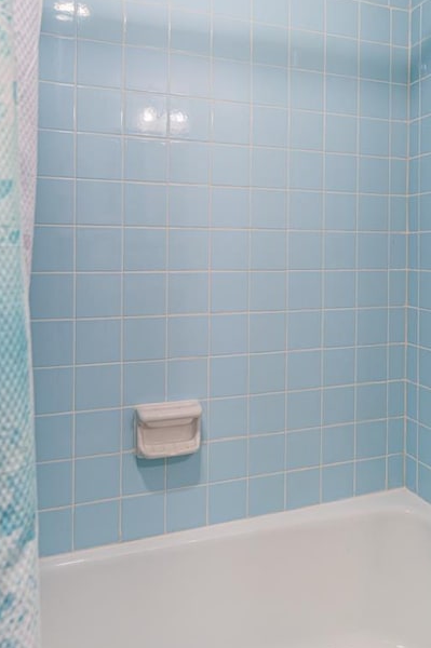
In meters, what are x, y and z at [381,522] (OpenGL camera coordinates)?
(0.50, -0.58, -1.54)

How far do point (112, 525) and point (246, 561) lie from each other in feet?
1.25

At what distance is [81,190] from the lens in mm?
1239

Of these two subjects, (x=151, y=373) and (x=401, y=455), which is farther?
(x=401, y=455)

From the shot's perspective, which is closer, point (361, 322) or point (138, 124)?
point (138, 124)

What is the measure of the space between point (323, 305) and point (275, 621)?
89cm

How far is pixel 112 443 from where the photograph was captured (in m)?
1.34

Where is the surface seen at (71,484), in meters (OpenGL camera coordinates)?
(-0.36, -0.40, -1.33)

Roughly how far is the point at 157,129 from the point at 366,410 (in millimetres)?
1043

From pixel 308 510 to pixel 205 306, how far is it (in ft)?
2.25

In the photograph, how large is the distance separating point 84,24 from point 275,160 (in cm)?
60

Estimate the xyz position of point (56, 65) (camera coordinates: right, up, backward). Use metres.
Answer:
(-0.39, 0.64, -1.18)

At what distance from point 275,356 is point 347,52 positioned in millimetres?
932

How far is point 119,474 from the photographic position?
1363mm

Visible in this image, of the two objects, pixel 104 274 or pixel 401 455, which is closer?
pixel 104 274

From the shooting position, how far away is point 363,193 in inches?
58.7

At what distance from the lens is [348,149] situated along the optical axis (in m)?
1.46

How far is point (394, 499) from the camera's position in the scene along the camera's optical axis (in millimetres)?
1584

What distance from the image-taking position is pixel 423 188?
147 centimetres

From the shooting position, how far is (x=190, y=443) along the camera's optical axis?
137cm

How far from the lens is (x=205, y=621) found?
1.43 meters
